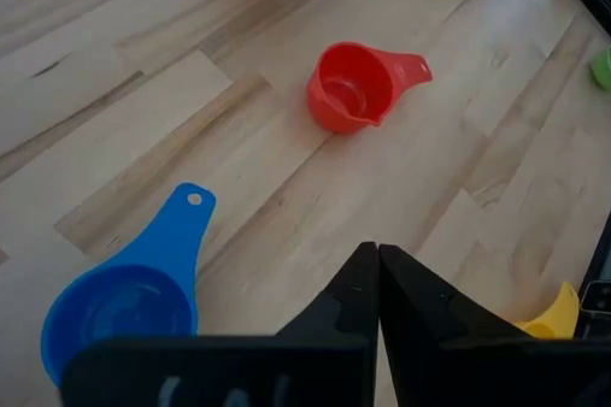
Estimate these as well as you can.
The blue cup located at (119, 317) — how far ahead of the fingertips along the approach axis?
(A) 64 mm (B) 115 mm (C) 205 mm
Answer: B
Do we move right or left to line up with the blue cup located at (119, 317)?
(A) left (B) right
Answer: A
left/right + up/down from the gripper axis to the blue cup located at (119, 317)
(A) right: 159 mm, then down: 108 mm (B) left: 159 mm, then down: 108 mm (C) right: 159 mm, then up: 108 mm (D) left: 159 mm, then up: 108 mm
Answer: B
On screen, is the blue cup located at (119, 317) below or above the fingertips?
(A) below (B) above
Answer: A
